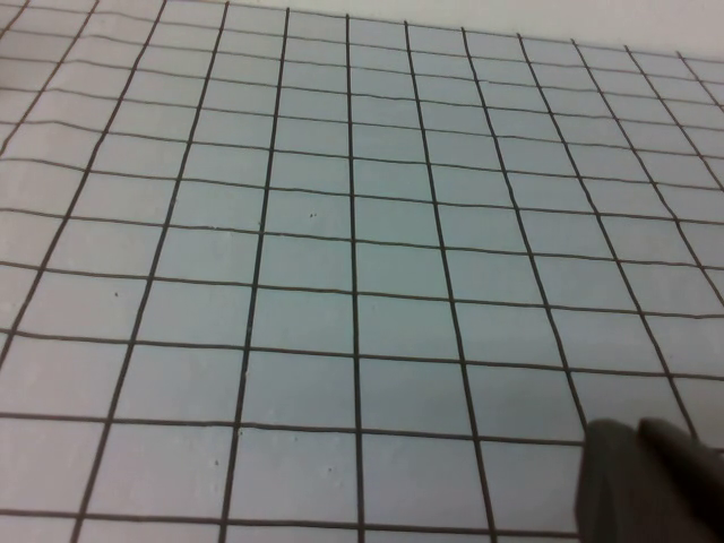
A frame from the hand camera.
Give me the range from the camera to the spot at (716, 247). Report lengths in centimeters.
approximately 42.9 centimeters
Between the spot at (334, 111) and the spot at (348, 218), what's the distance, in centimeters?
approximately 11.5 centimeters
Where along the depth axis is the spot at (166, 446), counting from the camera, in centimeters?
approximately 27.9 centimeters
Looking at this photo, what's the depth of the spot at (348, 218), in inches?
approximately 15.6 inches
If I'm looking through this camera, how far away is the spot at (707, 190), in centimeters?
approximately 47.3 centimeters
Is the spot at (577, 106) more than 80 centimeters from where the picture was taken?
nope
